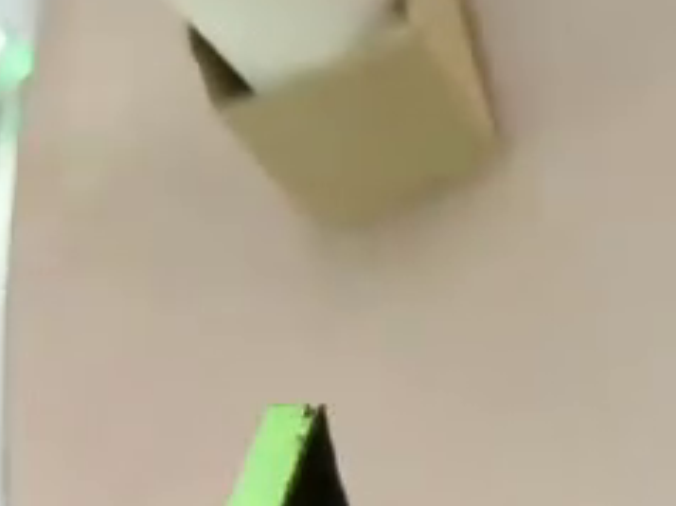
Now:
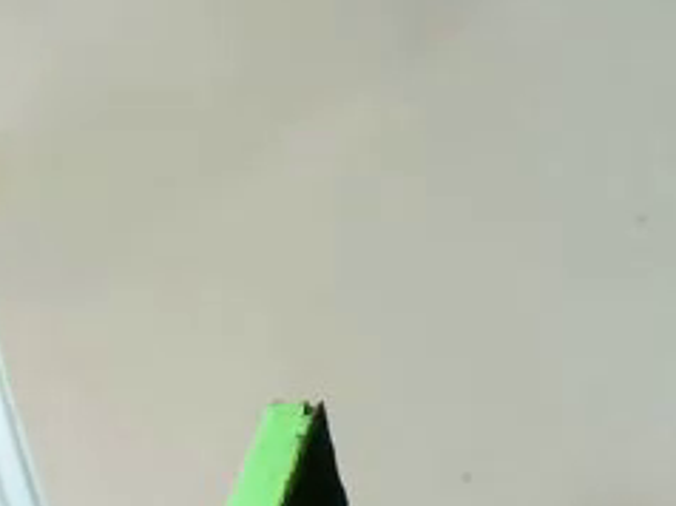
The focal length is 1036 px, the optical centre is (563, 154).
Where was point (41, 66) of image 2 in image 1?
[133, 94]
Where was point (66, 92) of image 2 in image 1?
[150, 136]
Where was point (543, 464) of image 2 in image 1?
out of view
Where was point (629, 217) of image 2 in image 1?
out of view
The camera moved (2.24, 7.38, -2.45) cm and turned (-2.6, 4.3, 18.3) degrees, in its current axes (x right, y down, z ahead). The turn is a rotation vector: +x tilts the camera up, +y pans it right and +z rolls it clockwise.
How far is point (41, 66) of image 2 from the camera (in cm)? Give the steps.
Match in image 1: (133, 94)
Lens distortion: too large to triangulate
Depth by eye ≈ 52.4 cm
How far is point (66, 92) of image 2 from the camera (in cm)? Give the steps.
Match in image 1: (150, 136)
Lens distortion: too large to triangulate
Depth by eye ≈ 50.4 cm
